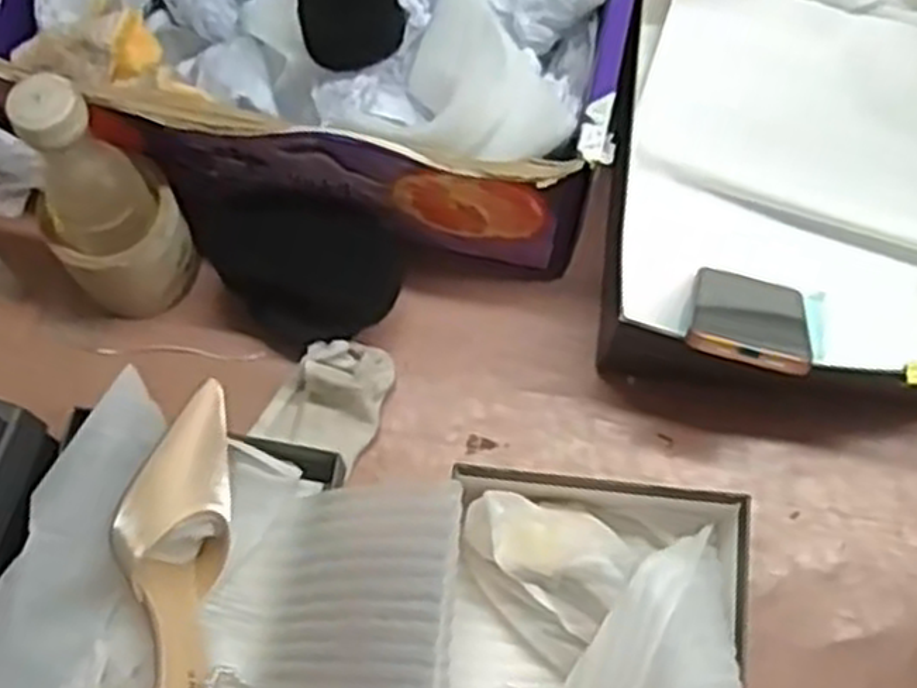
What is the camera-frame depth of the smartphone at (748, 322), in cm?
63.5
